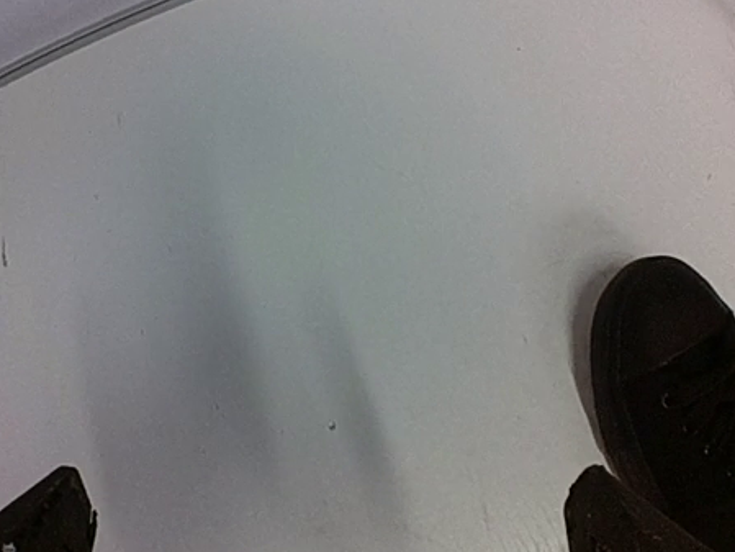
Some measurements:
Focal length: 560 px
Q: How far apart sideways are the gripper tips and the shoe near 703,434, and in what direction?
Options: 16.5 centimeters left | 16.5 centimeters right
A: 16.5 centimeters right
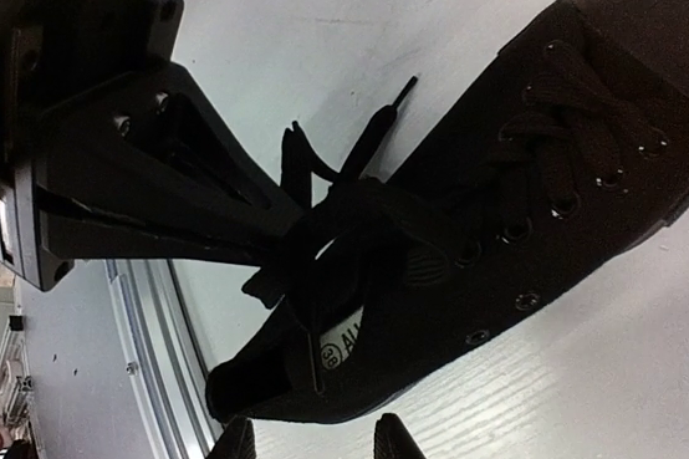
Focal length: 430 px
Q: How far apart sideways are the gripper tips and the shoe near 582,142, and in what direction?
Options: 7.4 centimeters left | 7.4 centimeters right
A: 7.4 centimeters right
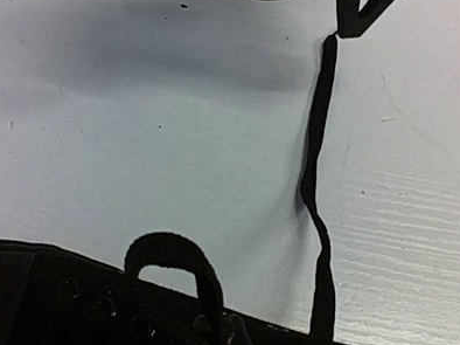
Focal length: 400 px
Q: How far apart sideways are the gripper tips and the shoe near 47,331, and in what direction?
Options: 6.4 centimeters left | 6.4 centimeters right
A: 6.4 centimeters left
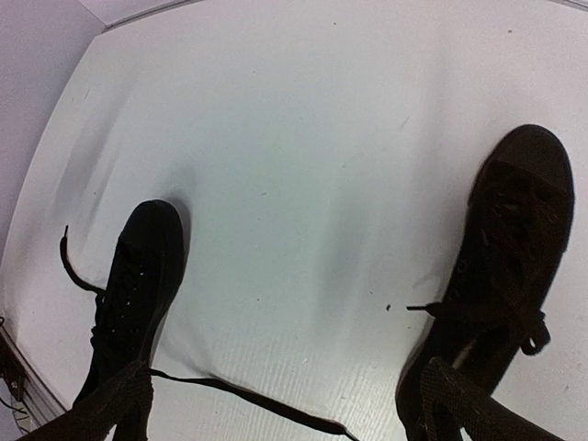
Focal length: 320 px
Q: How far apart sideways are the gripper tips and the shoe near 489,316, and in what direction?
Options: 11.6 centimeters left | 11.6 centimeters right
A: 11.6 centimeters right
